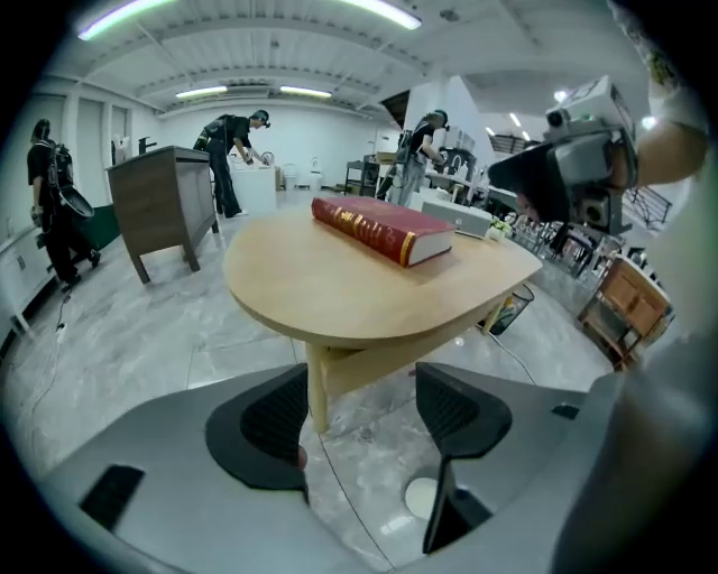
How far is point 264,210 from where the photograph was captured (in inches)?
79.38

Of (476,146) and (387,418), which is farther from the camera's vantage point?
(476,146)

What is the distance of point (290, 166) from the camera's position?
3.82m

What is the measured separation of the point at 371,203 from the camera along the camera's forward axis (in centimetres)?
36.2

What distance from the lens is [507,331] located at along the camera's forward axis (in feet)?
2.54

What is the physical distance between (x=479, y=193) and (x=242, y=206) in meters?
5.65

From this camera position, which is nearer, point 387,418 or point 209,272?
point 387,418

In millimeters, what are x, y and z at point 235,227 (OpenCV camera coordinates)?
(-1358, -605, 1488)

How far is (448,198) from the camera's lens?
1606mm

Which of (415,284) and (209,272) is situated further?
(209,272)

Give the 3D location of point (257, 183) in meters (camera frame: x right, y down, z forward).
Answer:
(-1.359, -1.296, 1.772)

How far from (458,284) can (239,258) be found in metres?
0.29

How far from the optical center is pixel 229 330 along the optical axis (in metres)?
0.57

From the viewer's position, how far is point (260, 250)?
210mm

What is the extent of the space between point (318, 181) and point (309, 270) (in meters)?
5.16

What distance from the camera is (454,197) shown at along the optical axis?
148.0cm

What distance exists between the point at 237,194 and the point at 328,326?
2.54m
